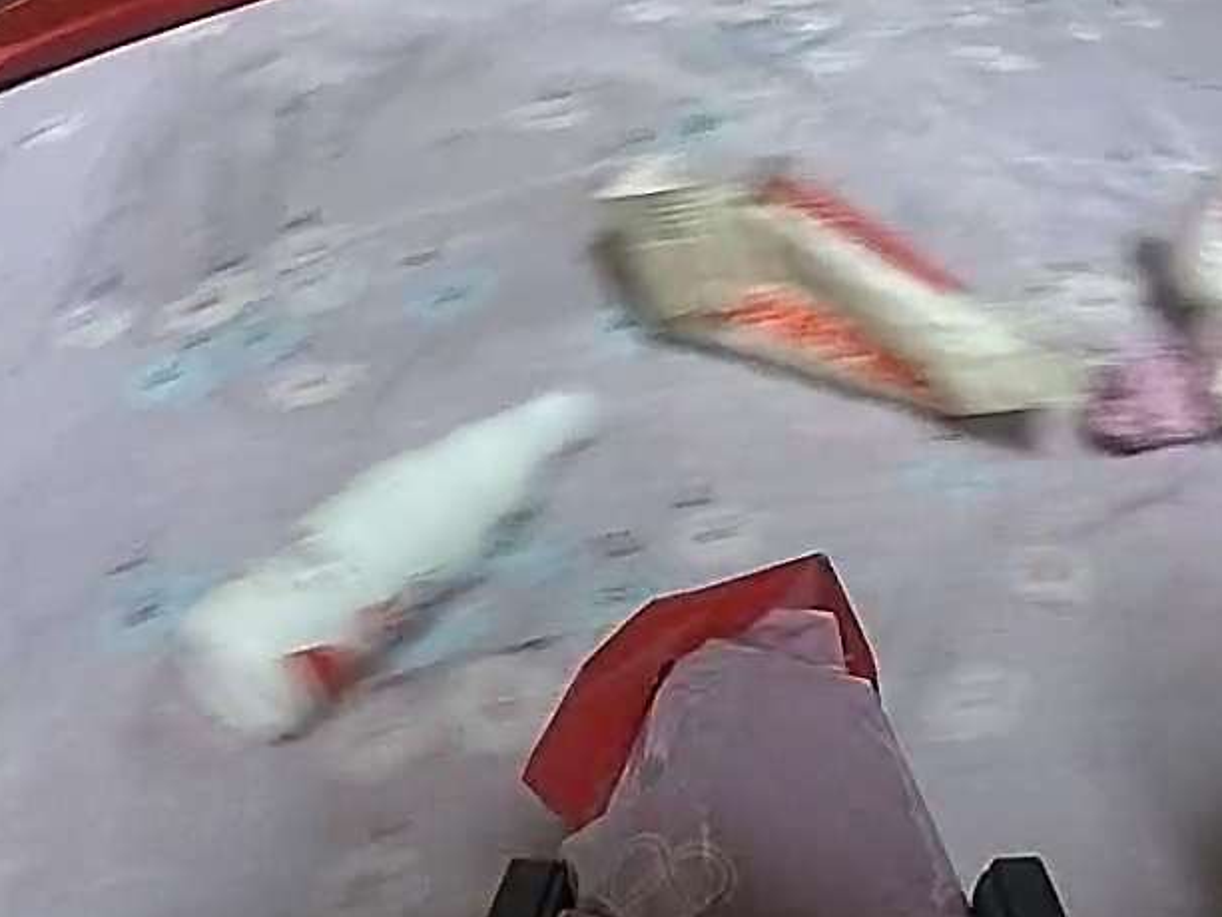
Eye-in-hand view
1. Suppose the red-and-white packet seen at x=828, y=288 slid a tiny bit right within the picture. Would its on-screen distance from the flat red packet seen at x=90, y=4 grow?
yes
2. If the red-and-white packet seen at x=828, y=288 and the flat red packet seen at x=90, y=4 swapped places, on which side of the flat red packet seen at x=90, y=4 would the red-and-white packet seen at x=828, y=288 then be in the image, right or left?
left
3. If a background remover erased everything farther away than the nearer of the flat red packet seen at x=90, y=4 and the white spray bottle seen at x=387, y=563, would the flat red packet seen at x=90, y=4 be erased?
yes
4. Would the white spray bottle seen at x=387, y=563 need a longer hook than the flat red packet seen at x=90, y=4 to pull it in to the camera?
no
